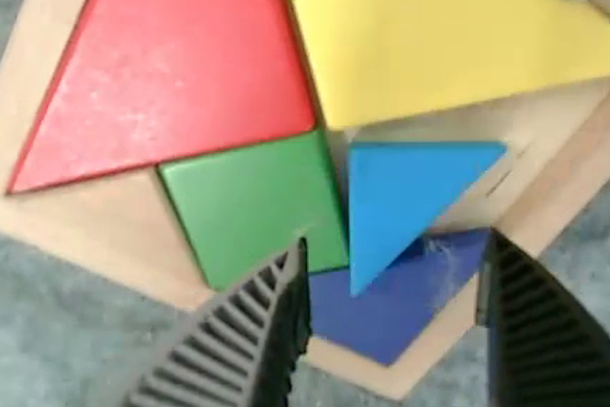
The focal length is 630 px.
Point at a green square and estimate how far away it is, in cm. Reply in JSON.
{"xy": [251, 203], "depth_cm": 14.3}
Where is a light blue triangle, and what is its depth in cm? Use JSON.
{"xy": [405, 197], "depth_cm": 14.3}
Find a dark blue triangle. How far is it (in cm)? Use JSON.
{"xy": [393, 317], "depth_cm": 16.2}
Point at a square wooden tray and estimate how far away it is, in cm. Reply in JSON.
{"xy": [41, 55], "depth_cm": 12.7}
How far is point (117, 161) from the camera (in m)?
0.138
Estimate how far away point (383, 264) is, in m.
0.150
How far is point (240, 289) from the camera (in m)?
0.109
